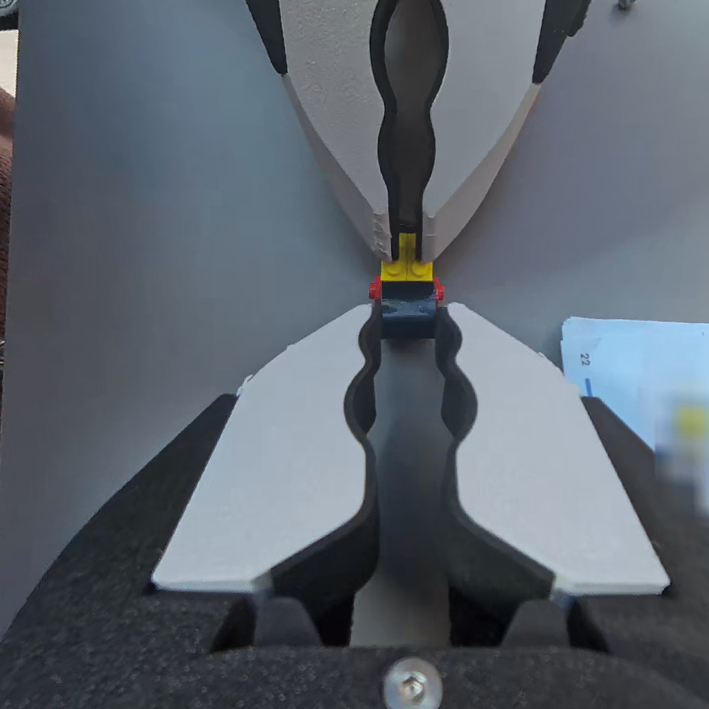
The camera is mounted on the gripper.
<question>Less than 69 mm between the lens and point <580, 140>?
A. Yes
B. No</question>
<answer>B</answer>
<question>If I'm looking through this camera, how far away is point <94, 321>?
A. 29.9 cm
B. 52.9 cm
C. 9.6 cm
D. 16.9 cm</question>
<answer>D</answer>
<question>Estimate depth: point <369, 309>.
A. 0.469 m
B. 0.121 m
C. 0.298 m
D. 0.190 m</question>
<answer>B</answer>
